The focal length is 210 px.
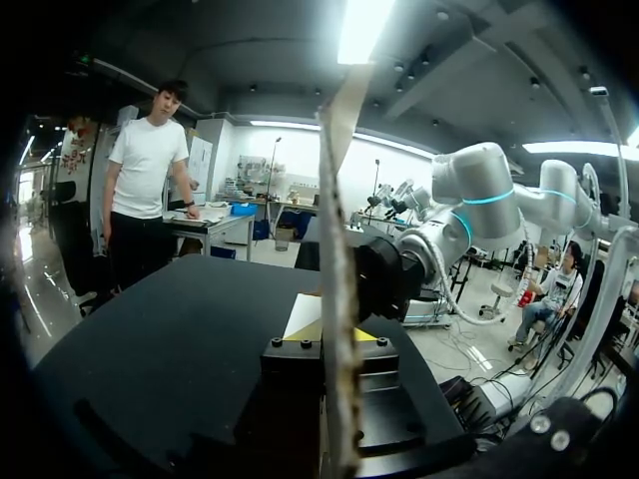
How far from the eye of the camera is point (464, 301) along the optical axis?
2354 millimetres

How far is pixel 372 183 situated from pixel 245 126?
131.05 inches

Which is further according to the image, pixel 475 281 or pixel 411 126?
pixel 411 126

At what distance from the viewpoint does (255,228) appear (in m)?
3.942

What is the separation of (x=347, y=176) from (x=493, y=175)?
178.82 inches

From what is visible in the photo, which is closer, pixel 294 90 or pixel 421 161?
pixel 294 90

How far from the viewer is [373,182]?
461.4cm

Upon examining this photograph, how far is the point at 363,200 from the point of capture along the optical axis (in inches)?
183.47

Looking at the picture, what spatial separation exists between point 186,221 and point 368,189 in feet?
13.541

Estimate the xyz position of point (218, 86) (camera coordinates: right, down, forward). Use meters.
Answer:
(-2.346, -3.397, 2.988)

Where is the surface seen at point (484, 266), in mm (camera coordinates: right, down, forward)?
(4148, 536, 4481)

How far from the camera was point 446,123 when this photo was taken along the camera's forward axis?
3.657 metres

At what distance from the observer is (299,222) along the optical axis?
419.2 centimetres

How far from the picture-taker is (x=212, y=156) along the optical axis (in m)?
3.535

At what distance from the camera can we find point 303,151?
14.301 ft

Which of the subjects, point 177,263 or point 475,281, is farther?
point 475,281

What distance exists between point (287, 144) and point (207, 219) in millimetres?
3753

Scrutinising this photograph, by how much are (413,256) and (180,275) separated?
59.7cm

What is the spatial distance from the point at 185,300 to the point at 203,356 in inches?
7.63

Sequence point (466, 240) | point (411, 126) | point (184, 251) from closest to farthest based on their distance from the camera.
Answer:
point (466, 240) → point (184, 251) → point (411, 126)

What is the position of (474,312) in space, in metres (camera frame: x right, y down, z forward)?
(1.800, 0.817, 2.056)

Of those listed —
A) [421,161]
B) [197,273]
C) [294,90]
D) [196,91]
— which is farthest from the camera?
[421,161]

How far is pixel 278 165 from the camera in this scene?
4.362 m
